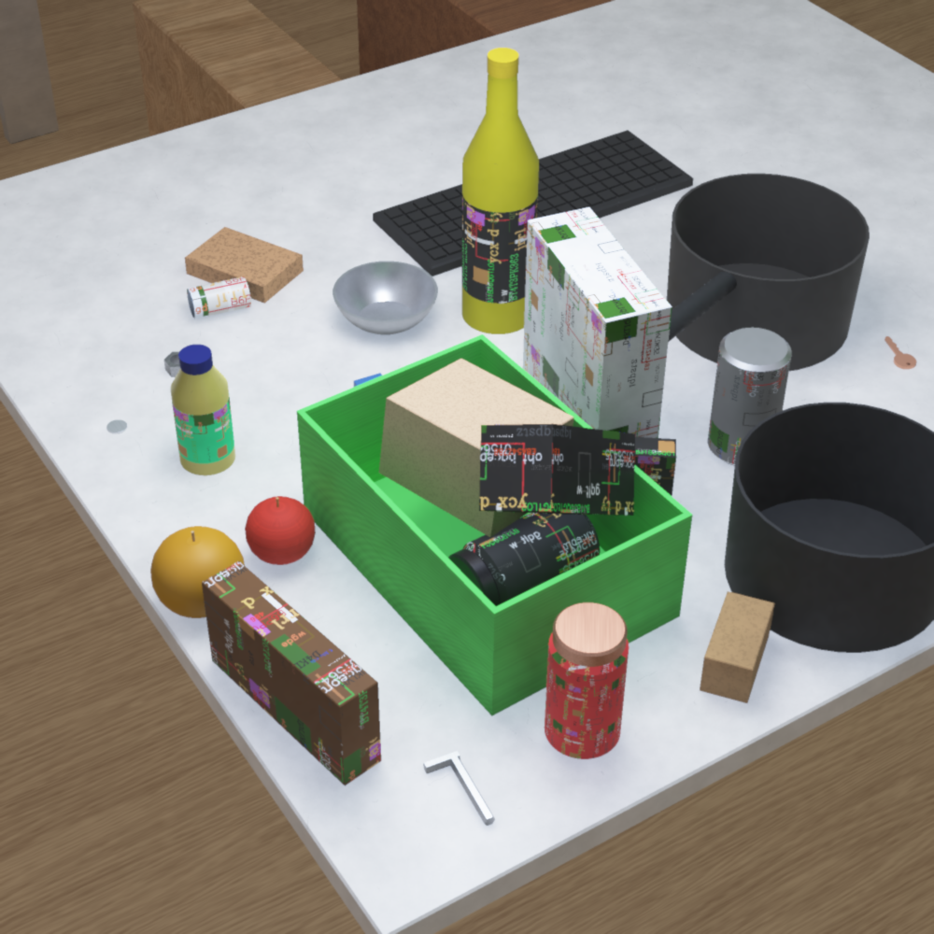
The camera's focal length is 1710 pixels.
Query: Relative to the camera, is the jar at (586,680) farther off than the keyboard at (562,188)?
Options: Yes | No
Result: No
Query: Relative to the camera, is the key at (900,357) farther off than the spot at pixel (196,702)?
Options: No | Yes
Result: No
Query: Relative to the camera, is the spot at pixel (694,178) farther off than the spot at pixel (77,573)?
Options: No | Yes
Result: No
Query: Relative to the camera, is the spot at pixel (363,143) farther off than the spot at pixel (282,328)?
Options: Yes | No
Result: Yes
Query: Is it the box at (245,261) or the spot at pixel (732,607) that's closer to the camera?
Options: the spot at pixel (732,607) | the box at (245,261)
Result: the spot at pixel (732,607)
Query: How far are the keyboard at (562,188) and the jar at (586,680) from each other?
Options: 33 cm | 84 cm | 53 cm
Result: 84 cm
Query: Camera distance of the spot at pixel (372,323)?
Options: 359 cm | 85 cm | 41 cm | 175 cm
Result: 175 cm
